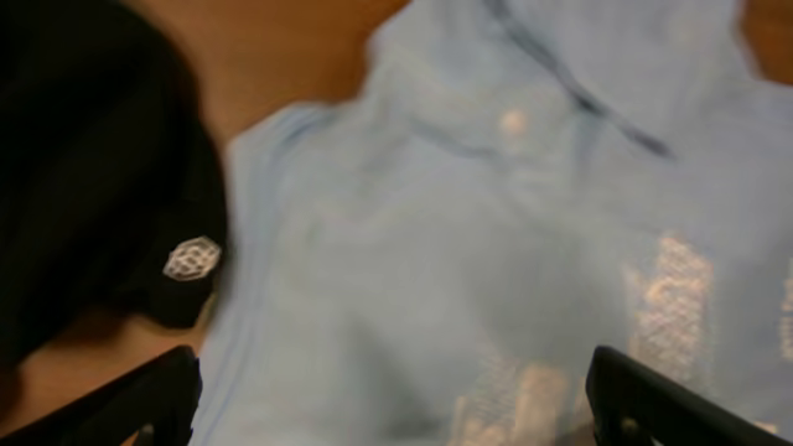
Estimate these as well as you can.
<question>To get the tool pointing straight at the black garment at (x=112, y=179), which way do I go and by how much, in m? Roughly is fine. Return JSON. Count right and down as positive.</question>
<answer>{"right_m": -0.12, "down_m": -0.02}</answer>
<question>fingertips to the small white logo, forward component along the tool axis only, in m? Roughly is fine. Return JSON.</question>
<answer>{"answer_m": 0.09}</answer>
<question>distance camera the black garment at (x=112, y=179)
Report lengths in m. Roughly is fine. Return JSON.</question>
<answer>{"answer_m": 0.17}</answer>
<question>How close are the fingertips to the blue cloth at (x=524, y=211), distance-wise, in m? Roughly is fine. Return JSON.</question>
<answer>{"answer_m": 0.15}</answer>
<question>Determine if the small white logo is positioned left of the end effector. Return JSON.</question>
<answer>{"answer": true}</answer>
